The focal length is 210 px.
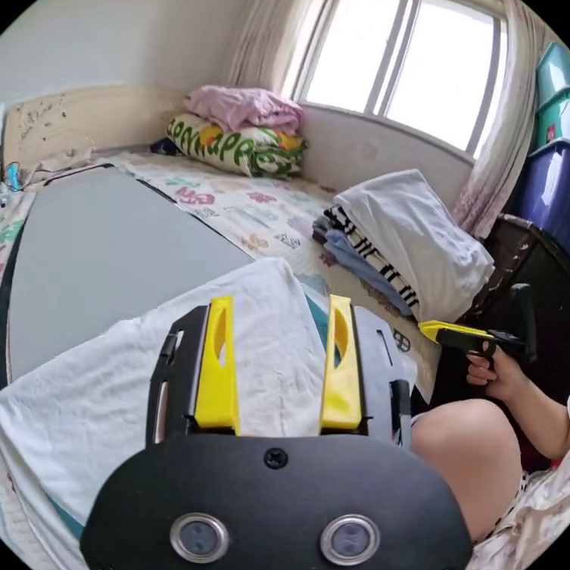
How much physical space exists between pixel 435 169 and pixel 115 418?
195.1cm

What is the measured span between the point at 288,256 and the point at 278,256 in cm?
3.2

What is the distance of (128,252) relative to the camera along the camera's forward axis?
45.4 centimetres

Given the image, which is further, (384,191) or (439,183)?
(439,183)

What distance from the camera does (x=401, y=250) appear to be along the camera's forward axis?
0.552 metres

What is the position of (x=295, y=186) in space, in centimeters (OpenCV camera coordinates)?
(8.6, -77.4, 157.8)

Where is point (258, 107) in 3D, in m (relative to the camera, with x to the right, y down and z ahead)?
(-0.184, -1.291, 1.235)

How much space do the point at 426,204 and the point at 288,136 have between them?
4.763ft

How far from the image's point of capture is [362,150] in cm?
148.3

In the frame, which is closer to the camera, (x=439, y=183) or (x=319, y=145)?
(x=439, y=183)

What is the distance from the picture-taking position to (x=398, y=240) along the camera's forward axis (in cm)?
55.6

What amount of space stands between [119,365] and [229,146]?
1.562 metres

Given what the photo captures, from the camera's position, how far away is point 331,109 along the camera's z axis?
1.456 m

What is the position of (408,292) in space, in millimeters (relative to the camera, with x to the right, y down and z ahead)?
(361, 20, 563)

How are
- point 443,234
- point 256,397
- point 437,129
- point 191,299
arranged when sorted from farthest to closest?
point 437,129, point 443,234, point 191,299, point 256,397

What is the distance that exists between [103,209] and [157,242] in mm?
391

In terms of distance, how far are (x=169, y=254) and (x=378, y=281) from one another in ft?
1.999

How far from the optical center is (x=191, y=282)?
1.403ft

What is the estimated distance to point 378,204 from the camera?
1.913 feet

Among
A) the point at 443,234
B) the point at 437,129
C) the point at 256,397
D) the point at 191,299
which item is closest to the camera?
the point at 256,397

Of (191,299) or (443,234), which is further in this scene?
(443,234)

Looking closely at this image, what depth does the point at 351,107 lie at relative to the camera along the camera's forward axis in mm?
1611

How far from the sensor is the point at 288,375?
317 mm
